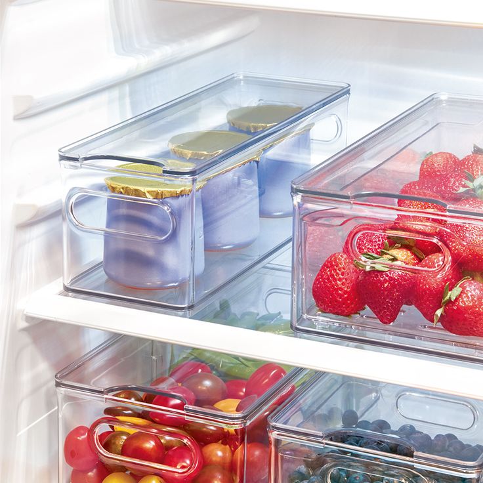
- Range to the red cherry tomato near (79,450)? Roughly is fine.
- It's 1045mm away.
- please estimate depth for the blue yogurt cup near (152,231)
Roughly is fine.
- The camera is 975mm from the blue yogurt cup near (152,231).
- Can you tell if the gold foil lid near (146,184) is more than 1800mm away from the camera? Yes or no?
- No
